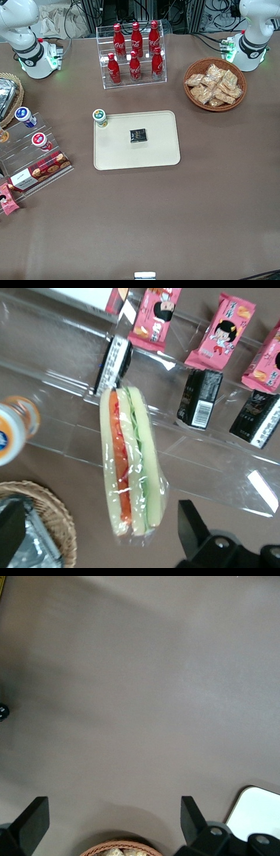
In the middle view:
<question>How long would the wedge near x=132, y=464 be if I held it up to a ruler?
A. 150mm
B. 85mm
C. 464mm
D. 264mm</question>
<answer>A</answer>
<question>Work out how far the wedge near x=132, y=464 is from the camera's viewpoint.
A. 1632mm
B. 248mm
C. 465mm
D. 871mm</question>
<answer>B</answer>
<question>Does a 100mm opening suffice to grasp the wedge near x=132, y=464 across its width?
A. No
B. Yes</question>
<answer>B</answer>
